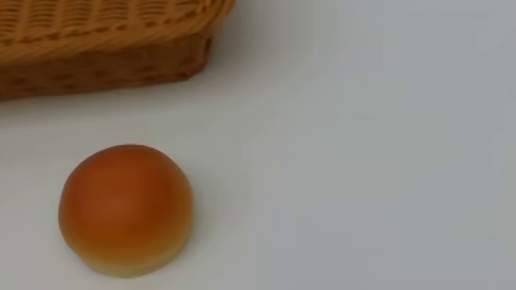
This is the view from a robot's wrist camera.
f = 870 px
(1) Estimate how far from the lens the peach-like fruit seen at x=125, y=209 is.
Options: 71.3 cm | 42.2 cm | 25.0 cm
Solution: 42.2 cm
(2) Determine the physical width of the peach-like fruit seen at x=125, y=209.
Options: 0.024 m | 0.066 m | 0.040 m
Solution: 0.066 m
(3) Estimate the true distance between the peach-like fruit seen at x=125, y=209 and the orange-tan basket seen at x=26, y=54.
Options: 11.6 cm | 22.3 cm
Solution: 11.6 cm
